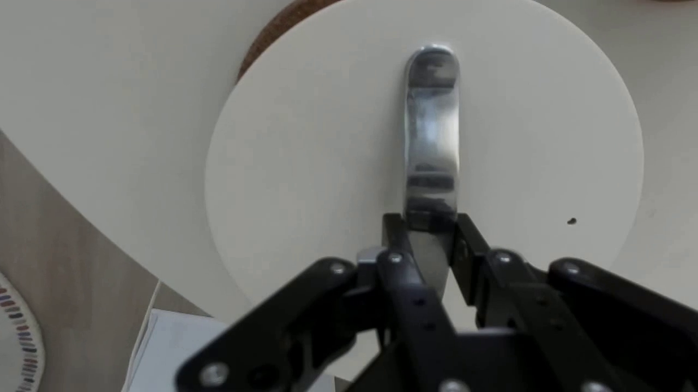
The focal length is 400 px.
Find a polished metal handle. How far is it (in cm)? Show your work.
Location: (432, 79)
Edge pixels: (405, 169), (458, 170)
Size in the image = √((458 − 405)² + (170 − 169)²) = 53 px
Actual size ≈ 2.1 cm
Distance = focal length × actual size ÷ size in the image = 400 × 2.1 ÷ 53 = 15.8 cm
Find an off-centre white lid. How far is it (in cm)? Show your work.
Location: (304, 166)
Edge pixels: (208, 161), (637, 117)
Size in the image = √((637 − 208)² + (161 − 117)²) = 431 px
Actual size ≈ 19.3 cm
Distance = focal length × actual size ÷ size in the image = 400 × 19.3 ÷ 431 = 17.9 cm
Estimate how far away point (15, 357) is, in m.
1.32
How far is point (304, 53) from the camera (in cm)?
16.4
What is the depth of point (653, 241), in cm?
37.9
